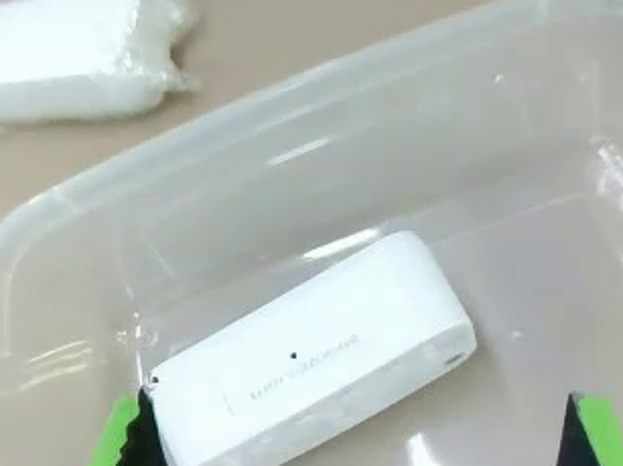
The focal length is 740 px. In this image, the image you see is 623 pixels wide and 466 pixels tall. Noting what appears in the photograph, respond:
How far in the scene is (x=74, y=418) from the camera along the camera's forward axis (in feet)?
1.106

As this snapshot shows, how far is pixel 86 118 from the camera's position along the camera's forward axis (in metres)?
0.466

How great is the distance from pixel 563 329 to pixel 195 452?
0.176 metres

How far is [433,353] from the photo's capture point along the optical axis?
29.6 centimetres

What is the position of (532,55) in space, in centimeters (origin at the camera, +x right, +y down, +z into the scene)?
(9.7, -7.8, 30.6)

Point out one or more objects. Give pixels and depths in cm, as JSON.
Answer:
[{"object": "smooth white rectangular block", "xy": [311, 353], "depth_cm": 28.4}]

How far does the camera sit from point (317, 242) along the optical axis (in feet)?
1.251

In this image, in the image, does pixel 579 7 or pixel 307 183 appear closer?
pixel 579 7

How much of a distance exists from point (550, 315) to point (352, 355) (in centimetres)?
11.1

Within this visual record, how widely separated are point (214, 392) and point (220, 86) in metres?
0.223

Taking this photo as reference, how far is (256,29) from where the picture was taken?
45.8cm

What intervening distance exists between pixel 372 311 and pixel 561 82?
0.465ft

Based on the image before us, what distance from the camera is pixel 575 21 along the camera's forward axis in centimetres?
29.0

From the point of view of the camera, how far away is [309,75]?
0.301 meters

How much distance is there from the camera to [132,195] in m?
0.326

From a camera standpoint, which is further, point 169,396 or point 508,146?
point 508,146

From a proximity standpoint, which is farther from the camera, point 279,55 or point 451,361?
point 279,55

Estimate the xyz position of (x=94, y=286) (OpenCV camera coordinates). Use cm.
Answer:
(-11.1, 2.8, 36.3)
